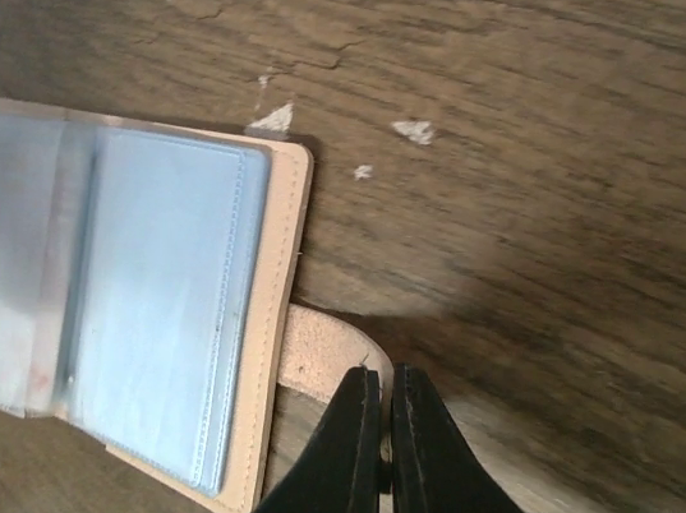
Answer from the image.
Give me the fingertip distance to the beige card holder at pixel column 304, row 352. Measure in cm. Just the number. 3.9
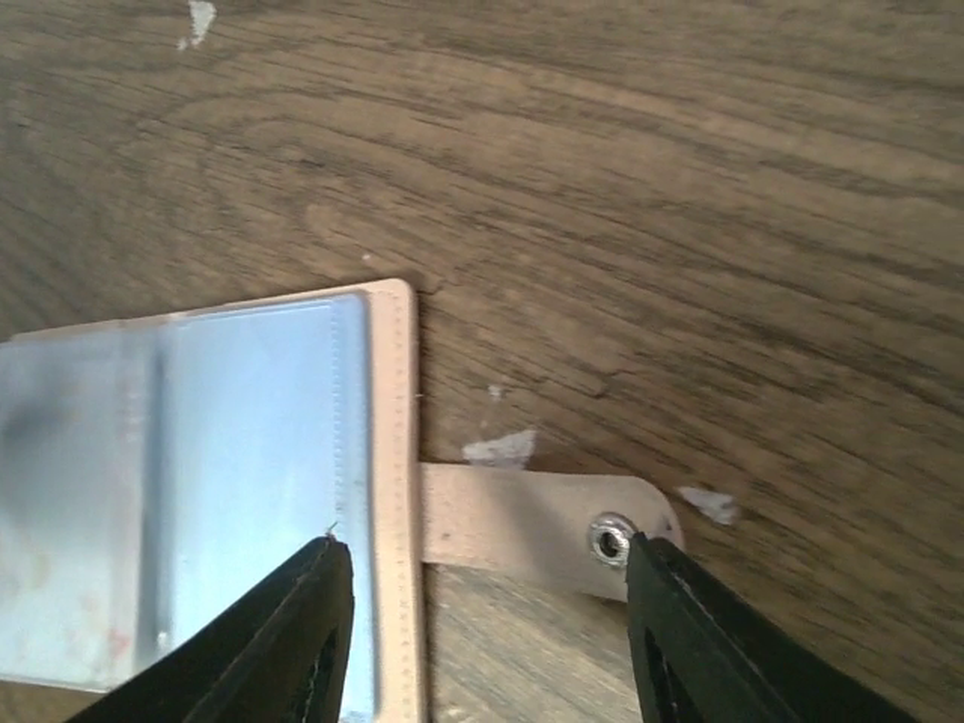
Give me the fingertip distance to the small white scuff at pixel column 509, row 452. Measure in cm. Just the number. 3.4
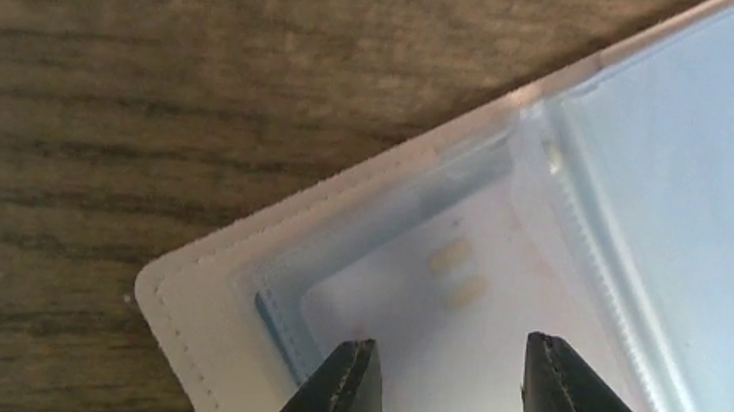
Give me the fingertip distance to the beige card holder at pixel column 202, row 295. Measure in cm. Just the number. 4.7
